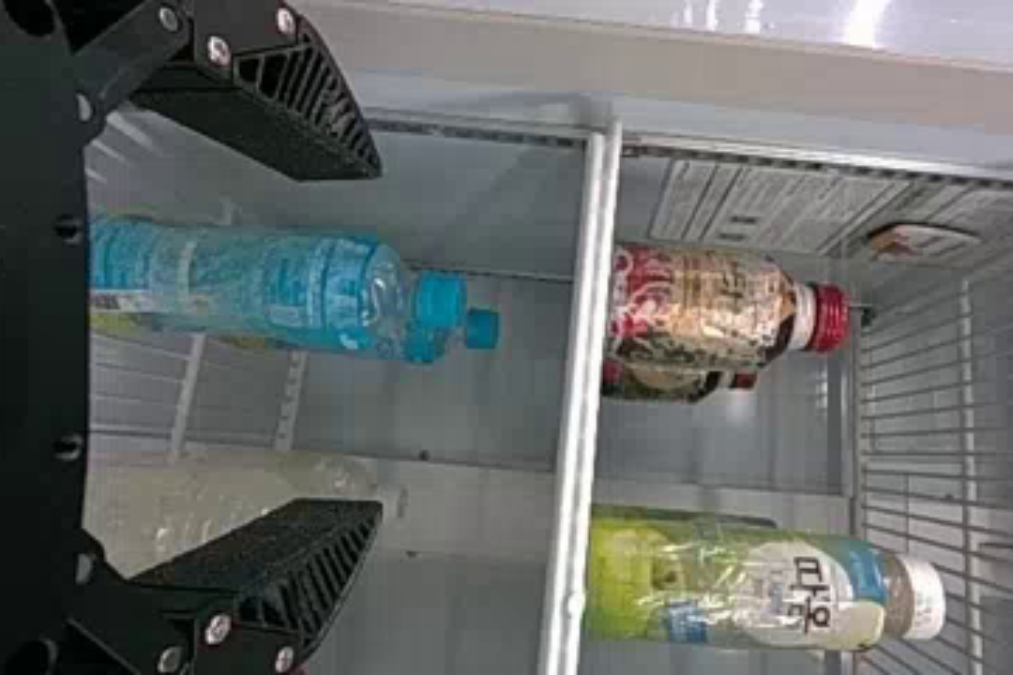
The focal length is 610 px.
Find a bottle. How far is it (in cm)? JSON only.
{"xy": [316, 291], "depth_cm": 31.5}
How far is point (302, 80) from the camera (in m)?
0.143
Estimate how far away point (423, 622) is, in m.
0.566
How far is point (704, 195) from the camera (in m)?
0.397
